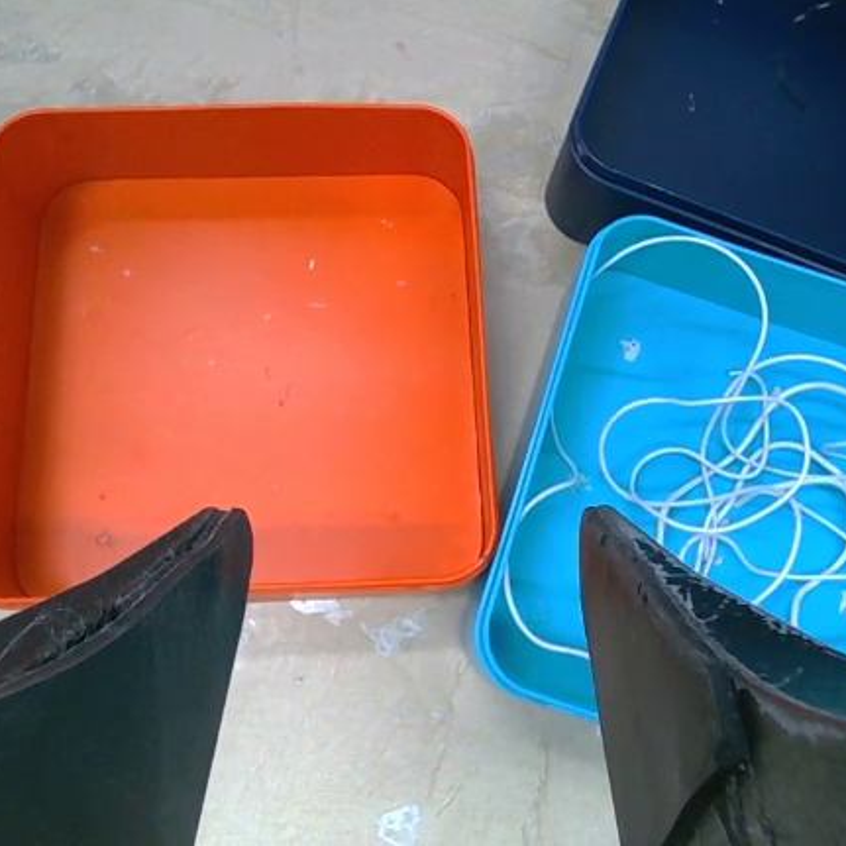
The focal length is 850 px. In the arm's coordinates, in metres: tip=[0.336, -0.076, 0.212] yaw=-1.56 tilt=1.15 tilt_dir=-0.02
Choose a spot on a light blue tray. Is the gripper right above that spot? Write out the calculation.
Light blue tray: pixel (660, 320)
Going straight down, the gripper lands at: (399, 590)
Error right in the picture ≈ 0.112 m
Error up in the picture ≈ 0.121 m
Picture right, in the arm's axes = (cos(yaw), sin(yaw)) = (cos(-1.56), sin(-1.56)) = (0.011, -1.000)
Picture up, in the arm's axes = (-sin(yaw), cos(yaw)) = (1.000, 0.011)
Move = error right × picture right + error up × picture up = 0.112 × (0.011, -1.000) + 0.121 × (1.000, 0.011) = (0.122, -0.111) m
Target = tip + move = (0.336, -0.076) + (0.122, -0.111) = (0.458, -0.187) m
Length of the move = √(0.122² + (-0.111)²) = 0.165 m
Lined up (within 0.02 m)? 0.165 ≥ 0.02, so no
